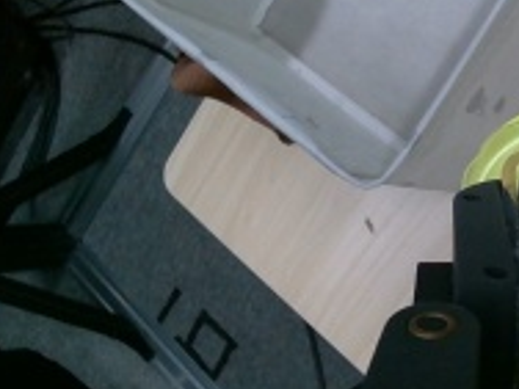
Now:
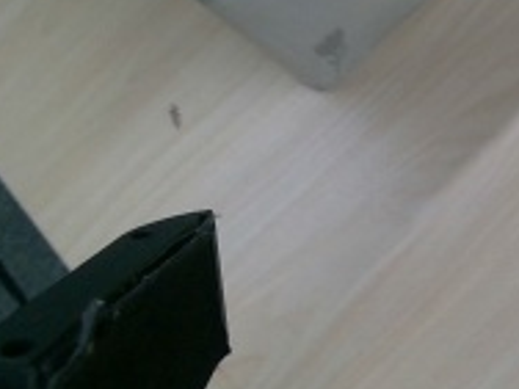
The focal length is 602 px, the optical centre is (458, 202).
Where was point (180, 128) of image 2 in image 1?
[374, 233]
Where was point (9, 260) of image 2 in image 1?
[211, 308]
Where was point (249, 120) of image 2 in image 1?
[419, 220]
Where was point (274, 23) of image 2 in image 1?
[440, 180]
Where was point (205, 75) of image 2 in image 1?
[383, 195]
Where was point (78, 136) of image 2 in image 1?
[308, 248]
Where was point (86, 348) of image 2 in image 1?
on the gripper
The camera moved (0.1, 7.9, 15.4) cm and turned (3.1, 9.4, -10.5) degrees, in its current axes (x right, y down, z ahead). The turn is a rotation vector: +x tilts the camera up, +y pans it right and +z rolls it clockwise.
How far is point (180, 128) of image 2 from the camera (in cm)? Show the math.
Same point in image 1: (374, 233)
Lens distortion: small
Corrected for the turn = (374, 233) rotated by (-3.1, -9.4, 10.5) degrees = (262, 242)
Disparity in y = 242 − 128 = 114 px
Pixels from centre = 242 − 202 = 40 px
Depth = (focal length × move down − pixels from centre × move ahead) / disparity = (602 × 7.9 − 40 × 15.4) / 114 = (4755.8 − 616) / 114 = 4139.8 / 114 = 36.3 cm
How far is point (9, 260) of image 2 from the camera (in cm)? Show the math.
Same point in image 1: (211, 308)
Lens distortion: too large to triangulate
Depth by eye ≈ 106.1 cm
